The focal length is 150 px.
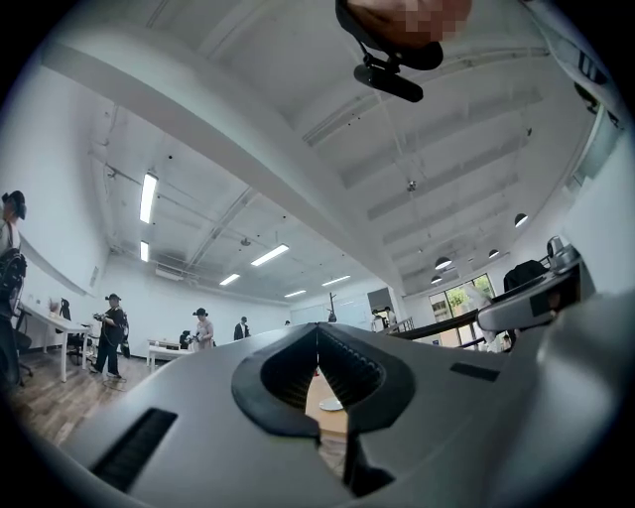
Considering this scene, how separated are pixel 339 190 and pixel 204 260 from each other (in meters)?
5.048

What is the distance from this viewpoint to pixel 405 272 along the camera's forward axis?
724.9cm

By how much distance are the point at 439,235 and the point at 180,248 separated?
355.28 inches

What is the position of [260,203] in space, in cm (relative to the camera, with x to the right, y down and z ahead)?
(-119.0, -101.0, 296.0)

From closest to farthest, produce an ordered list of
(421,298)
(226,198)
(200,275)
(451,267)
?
(226,198)
(200,275)
(451,267)
(421,298)

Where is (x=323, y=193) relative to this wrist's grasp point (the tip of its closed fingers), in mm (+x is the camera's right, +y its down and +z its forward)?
(74, -760, 1645)

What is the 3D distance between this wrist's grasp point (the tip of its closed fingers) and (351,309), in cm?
649.9

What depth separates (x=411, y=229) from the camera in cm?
443.2

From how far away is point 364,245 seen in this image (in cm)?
259.5

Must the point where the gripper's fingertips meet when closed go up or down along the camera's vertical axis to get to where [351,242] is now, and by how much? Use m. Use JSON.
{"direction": "up", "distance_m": 0.180}

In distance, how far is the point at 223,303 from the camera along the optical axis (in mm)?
5548

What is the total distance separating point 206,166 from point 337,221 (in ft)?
7.595

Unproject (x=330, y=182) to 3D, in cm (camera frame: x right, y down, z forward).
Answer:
(21.2, -108.2, 219.0)

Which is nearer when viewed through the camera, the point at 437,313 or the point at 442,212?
the point at 442,212

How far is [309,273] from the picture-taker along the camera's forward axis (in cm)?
659.6

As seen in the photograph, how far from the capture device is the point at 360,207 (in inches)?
139.45

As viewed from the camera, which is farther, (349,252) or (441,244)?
(441,244)

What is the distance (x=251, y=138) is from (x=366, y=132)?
195.4cm

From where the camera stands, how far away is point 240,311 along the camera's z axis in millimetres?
5991

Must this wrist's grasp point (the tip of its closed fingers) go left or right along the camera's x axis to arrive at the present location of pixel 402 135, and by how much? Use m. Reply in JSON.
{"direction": "right", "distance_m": 1.438}

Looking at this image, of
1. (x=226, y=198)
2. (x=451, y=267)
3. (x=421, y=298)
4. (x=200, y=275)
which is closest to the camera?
(x=226, y=198)

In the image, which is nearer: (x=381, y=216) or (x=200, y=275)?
(x=381, y=216)

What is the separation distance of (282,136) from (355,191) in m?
2.145

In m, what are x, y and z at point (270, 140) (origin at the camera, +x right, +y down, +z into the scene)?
(-0.425, -1.015, 1.147)

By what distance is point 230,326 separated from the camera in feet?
17.688

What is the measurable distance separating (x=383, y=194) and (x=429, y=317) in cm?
654.4

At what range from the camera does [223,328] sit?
16.872 feet
